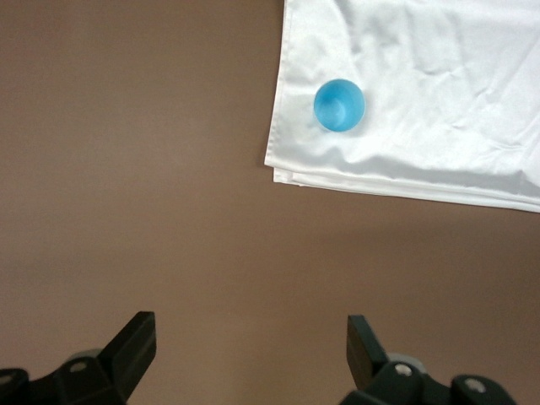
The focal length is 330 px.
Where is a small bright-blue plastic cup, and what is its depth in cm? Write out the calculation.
Location: (340, 103)
Opposite edges: (339, 79), (339, 131)
Span in pixels = 131 - 79 = 52 px
Real span ≈ 7.3 cm
Depth = focal length × real span / span in pixels = 330 × 7.3 / 52 = 46.3 cm
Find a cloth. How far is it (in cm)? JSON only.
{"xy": [445, 71], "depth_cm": 53.8}
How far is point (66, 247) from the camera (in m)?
0.598
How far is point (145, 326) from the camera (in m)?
0.139
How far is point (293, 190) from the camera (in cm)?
57.2
